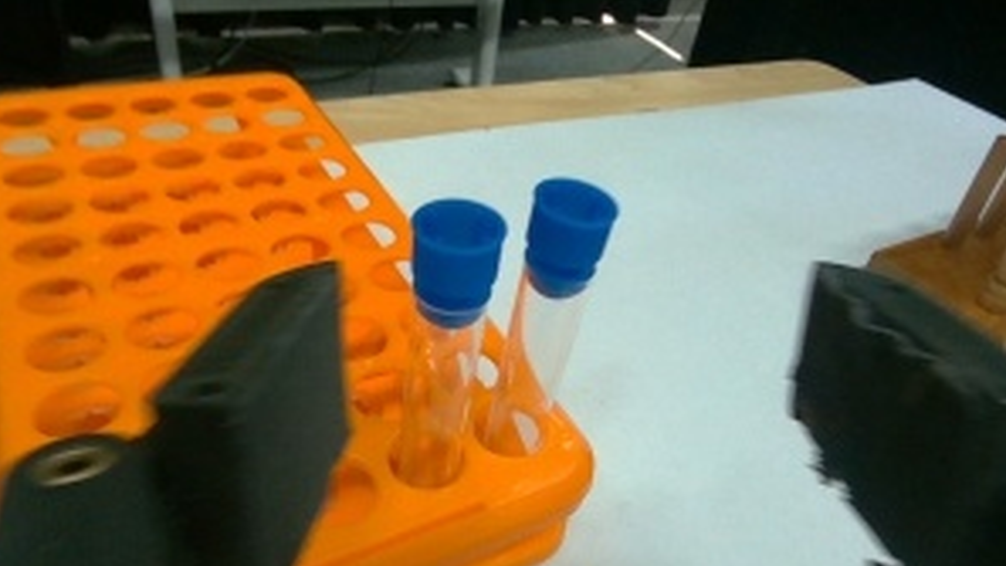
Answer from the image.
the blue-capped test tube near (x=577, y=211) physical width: 1.4 cm
